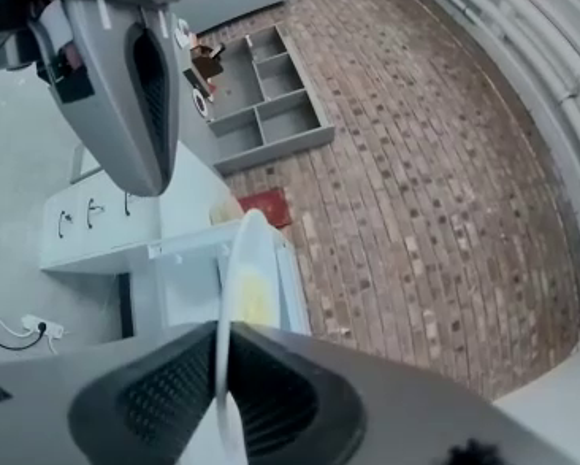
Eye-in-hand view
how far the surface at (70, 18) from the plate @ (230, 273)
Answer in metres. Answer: ~0.127 m
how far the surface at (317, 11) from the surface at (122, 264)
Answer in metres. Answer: ~1.985 m
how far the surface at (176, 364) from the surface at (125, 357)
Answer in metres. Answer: ~0.018 m
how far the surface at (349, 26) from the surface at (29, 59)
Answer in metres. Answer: ~1.803 m
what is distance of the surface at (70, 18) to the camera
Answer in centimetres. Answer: ~4.1 cm
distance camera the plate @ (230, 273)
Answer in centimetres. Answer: ~10.8 cm
